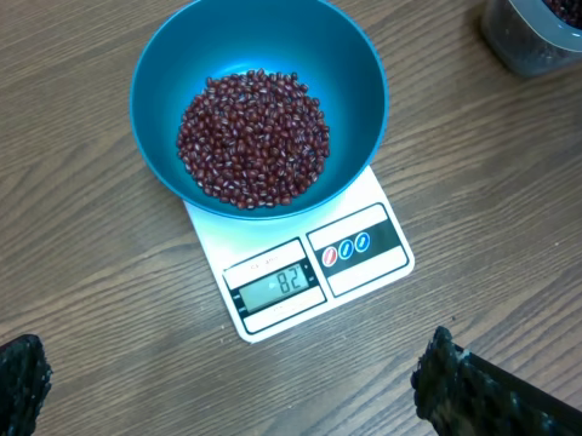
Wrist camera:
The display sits 22.0 centimeters from the gripper's fingertips.
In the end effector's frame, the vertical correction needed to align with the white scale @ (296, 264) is 9.8 centimeters down.
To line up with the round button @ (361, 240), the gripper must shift right.
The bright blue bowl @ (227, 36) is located 27.1 centimeters from the end effector's fingertips.
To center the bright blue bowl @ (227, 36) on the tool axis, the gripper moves 1.0 centimeters to the left and 6.5 centimeters up.
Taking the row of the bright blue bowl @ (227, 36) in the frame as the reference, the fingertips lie below it.
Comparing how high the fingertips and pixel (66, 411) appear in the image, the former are higher.
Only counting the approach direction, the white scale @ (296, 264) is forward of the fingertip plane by 19.5 centimeters.
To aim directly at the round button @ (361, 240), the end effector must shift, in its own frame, down.
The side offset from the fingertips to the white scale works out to 4.5 centimeters to the right.
